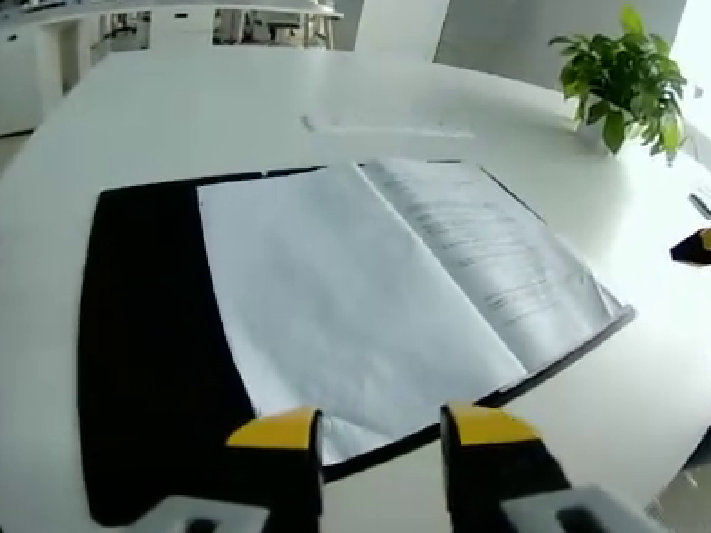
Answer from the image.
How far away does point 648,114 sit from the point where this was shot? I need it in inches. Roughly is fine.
About 23 inches.
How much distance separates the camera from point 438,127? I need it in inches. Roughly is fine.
About 24 inches.
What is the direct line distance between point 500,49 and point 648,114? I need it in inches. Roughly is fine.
About 108 inches.
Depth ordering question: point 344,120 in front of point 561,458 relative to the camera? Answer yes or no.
No.
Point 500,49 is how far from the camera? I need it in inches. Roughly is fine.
About 108 inches.
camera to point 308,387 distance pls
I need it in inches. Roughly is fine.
About 9 inches.
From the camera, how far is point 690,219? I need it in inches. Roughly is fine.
About 23 inches.
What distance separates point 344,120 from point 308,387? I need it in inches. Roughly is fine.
About 18 inches.
